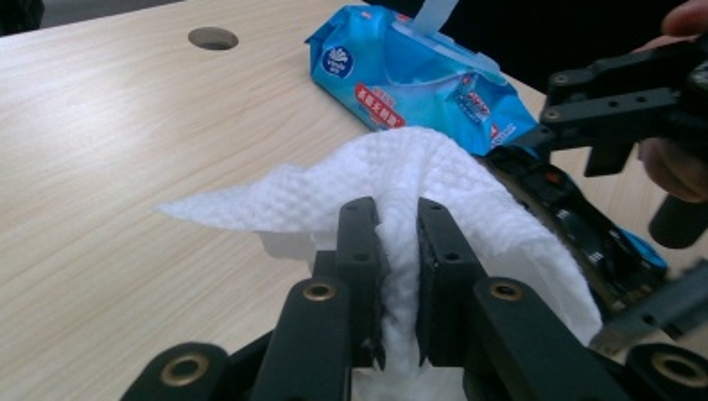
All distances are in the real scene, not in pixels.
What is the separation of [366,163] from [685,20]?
0.467ft

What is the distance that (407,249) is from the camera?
0.086 m

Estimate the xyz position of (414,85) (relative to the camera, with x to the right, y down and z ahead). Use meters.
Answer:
(0.048, -0.091, 0.309)

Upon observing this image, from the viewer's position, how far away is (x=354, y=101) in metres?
0.344

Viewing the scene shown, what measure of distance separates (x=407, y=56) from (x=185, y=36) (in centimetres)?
23.3

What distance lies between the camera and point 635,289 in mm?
131

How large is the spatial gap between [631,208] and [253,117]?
35.2cm

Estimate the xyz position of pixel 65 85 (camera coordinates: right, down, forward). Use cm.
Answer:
(-22.9, -9.2, 30.7)

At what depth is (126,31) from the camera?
376mm

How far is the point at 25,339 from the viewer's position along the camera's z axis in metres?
0.183

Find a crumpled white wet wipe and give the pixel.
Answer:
(422, 181)

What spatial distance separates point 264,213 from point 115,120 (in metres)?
0.245

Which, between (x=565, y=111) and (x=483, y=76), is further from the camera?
(x=483, y=76)

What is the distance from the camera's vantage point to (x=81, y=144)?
271mm

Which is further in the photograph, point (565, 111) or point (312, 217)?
point (565, 111)

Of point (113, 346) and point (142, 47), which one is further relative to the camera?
point (142, 47)

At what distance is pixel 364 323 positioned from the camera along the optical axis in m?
0.076

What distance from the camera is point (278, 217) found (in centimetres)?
11.3
